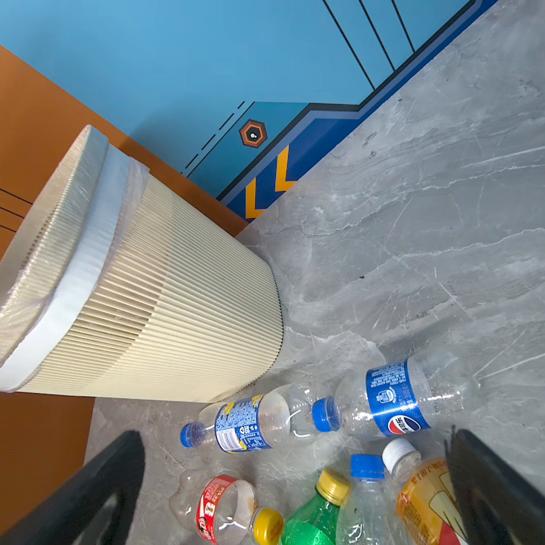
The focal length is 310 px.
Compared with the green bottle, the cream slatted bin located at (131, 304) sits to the left in the photo.
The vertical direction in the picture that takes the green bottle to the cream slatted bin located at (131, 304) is up.
